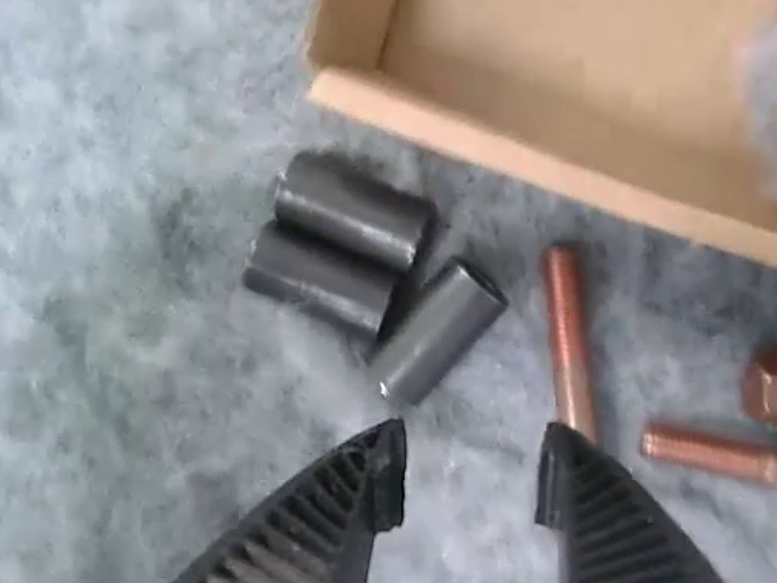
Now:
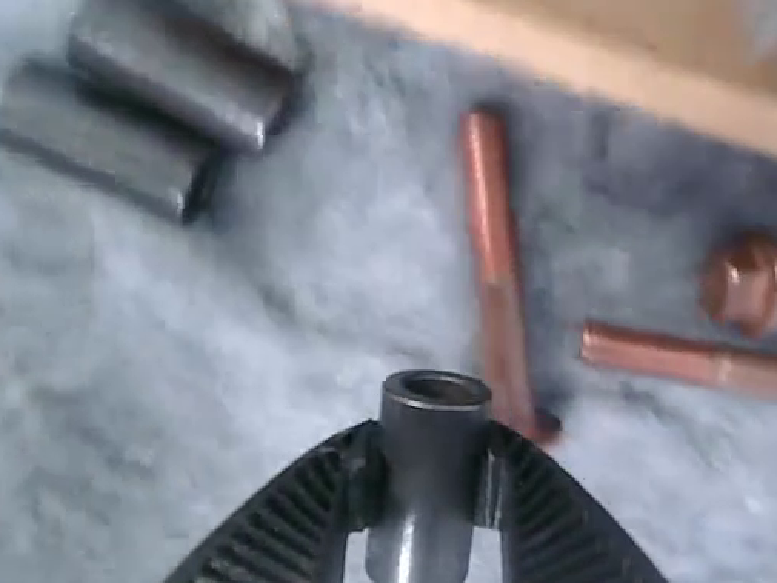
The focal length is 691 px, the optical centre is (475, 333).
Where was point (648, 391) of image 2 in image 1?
[705, 488]
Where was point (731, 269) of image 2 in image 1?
[765, 375]
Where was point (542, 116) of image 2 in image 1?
[608, 253]
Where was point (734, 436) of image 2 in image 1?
out of view
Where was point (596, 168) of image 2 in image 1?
[651, 294]
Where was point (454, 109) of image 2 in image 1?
[539, 249]
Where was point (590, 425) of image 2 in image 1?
hidden
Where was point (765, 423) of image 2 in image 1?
out of view
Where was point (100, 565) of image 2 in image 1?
out of view
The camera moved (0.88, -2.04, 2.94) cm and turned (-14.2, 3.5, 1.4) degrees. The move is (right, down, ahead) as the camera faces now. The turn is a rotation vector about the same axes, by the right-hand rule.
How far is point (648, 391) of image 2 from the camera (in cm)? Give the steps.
Same point in image 1: (705, 488)
Lens distortion: small
With the camera's turn undone = (705, 488) rotated by (14.2, -3.5, -1.4) degrees = (656, 308)
Shift in y = 308 - 391 = -83 px
Pixels from centre = 308 - 333 = -25 px
Depth = (focal length * move down - pixels from centre * move ahead) / shift = (691 * (-2.04) - (-25) * 2.94) / (-83) = (-1409.64 - (-73.5)) / (-83) = -1336.14 / (-83) = 16.1 cm
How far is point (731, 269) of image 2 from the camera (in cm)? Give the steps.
Same point in image 1: (765, 375)
Lens distortion: small
With the camera's turn undone = (765, 375) rotated by (14.2, -3.5, -1.4) degrees = (720, 197)
Shift in y = 197 - 269 = -72 px
Pixels from centre = 197 - 333 = -136 px
Depth = (focal length * move down - pixels from centre * move ahead) / shift = (691 * (-2.04) - (-136) * 2.94) / (-72) = (-1409.64 - (-399.84)) / (-72) = -1009.8 / (-72) = 14.0 cm
